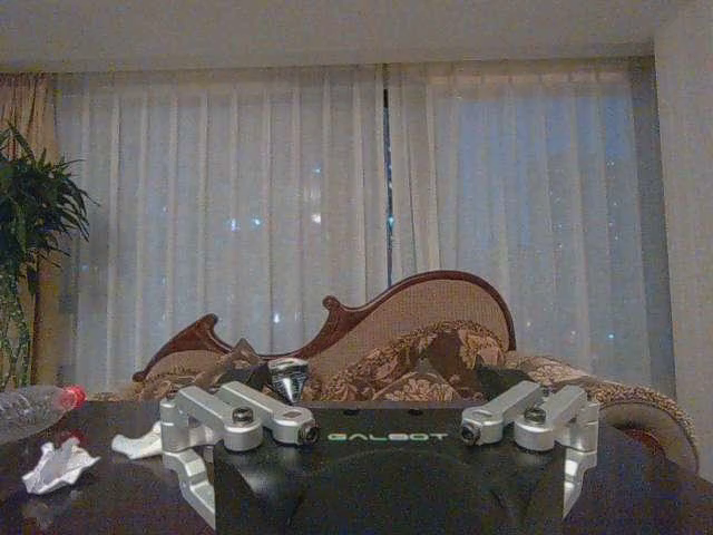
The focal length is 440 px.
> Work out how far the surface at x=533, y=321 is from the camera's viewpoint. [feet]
About 8.5 ft.
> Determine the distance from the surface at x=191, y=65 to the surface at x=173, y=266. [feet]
About 3.9 ft.
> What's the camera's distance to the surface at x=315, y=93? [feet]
About 8.9 ft.
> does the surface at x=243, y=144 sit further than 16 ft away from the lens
Nope.
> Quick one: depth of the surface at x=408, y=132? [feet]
About 8.9 ft.
